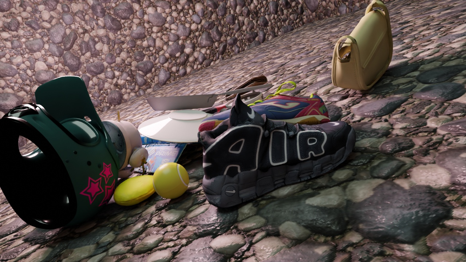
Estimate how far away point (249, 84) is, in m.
0.946
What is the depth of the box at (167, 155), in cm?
85.0
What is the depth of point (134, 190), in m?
0.644
